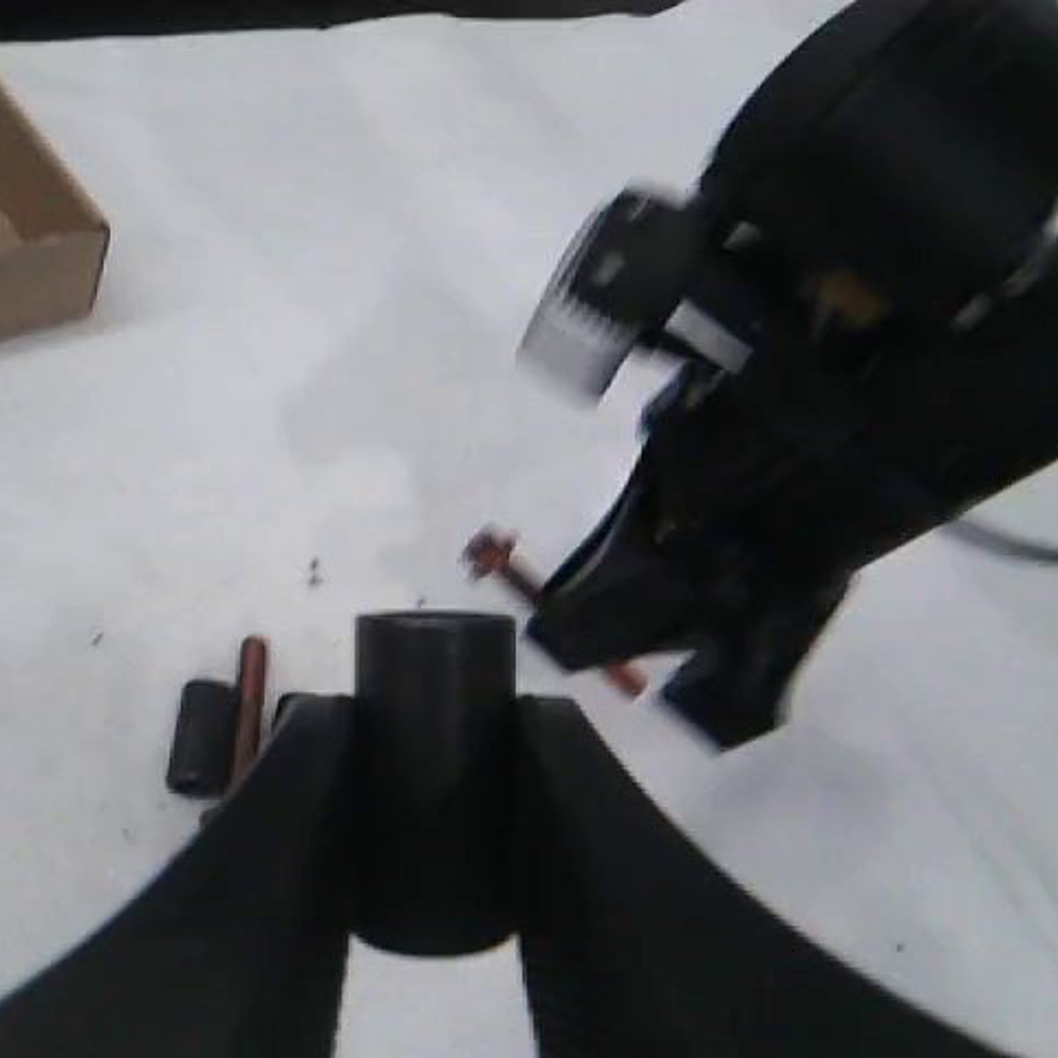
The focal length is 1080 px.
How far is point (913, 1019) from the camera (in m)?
0.063
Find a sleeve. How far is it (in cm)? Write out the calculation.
Pixel: (437, 838)
Edges: (429, 957), (434, 611)
Size in the image = sqrt((434 - 429)^2 + (957 - 611)^2) = 346 px
Real size: about 3.2 cm
Distance from the camera = focal length * real size / size in the image = 1080 * 3.2 / 346 = 10.0 cm
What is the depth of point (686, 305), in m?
0.220
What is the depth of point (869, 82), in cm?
19.2
